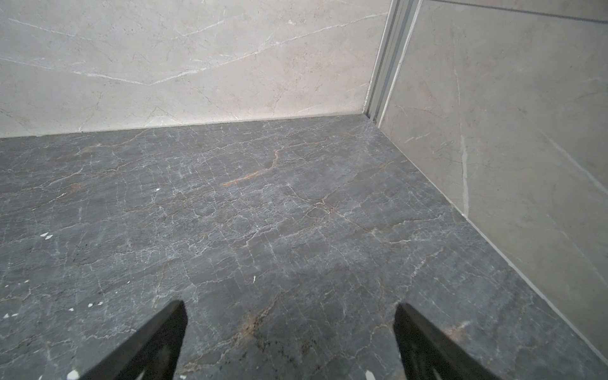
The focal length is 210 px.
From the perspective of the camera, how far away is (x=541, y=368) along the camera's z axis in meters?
0.160

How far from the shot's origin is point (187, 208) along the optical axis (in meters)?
0.256

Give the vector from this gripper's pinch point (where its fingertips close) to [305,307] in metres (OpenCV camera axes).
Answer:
(0.010, 0.044, 0.090)

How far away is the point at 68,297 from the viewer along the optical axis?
0.183 m

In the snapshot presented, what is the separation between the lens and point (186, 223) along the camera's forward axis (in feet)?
0.789

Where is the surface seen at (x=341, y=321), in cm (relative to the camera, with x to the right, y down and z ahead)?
(4.0, 10.2, 17.7)

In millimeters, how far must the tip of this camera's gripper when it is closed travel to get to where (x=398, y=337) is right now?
48

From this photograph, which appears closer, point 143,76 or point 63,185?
point 63,185

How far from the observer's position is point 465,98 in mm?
309

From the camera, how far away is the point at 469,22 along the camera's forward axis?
29.2 centimetres

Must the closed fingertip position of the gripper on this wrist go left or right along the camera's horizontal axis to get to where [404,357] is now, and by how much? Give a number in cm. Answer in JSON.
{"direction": "right", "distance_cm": 4.6}

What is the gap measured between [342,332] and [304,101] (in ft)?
1.337

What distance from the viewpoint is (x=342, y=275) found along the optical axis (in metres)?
0.205

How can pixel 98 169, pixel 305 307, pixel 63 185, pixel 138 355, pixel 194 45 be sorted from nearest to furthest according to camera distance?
pixel 138 355
pixel 305 307
pixel 63 185
pixel 98 169
pixel 194 45

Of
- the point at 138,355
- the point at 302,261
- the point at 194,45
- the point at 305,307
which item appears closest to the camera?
the point at 138,355

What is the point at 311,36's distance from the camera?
0.401 metres

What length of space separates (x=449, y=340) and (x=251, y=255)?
17.4cm

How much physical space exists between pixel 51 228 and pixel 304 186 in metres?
0.286

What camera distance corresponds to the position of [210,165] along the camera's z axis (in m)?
0.314

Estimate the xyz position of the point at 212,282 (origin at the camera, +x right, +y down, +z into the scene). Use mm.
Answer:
(-73, 79, 196)

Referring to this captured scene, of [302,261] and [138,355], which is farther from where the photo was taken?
[302,261]

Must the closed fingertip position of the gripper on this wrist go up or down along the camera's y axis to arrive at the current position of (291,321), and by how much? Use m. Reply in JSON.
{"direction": "down", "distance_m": 0.051}

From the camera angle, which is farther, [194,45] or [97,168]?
[194,45]

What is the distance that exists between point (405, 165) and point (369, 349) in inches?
9.91

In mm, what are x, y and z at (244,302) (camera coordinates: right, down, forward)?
(-42, 91, 186)

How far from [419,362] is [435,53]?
418mm

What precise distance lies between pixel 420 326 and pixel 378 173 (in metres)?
0.258
